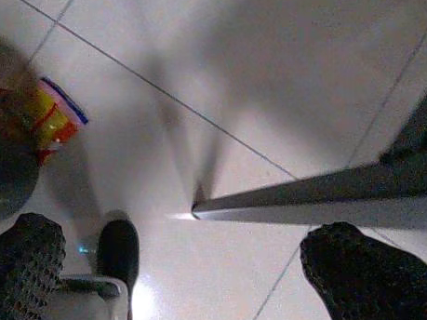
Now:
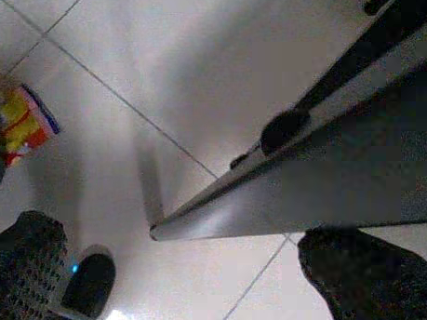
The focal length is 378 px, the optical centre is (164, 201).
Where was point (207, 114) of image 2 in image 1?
[232, 85]
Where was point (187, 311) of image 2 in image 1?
[235, 280]
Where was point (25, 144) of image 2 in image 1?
[56, 140]
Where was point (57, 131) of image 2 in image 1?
[85, 122]
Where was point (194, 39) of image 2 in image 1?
[210, 8]
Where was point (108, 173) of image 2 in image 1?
[141, 157]
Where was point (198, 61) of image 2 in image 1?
[216, 31]
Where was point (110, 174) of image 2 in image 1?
[143, 158]
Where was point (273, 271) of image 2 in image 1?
hidden
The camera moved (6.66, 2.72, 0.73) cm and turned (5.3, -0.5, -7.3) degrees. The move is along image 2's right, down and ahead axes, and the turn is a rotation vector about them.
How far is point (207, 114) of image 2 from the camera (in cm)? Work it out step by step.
Match in image 1: (232, 85)
Lens distortion: small
Without the rotation = (232, 85) rotated by (-5.3, 0.5, 7.3) degrees = (246, 132)
Shift in x = 246 - 207 = 39 px
Pixels from centre = 246 - 164 = 82 px
Depth = (focal length · move right - pixels from centre · move ahead) / shift = (378 · 6.66 - 82 · 0.73) / 39 = (2517.48 - 59.86) / 39 = 2457.62 / 39 = 63.0 cm
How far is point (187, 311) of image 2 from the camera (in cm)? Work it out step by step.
Match in image 1: (235, 280)
Lens distortion: small
Without the rotation = (235, 280) rotated by (-5.3, 0.5, 7.3) degrees = (227, 326)
Shift in x = 227 - 187 = 40 px
Pixels from centre = 227 - 164 = 63 px
Depth = (focal length · move right - pixels from centre · move ahead) / shift = (378 · 6.66 - 63 · 0.73) / 40 = (2517.48 - 45.99) / 40 = 2471.49 / 40 = 61.8 cm
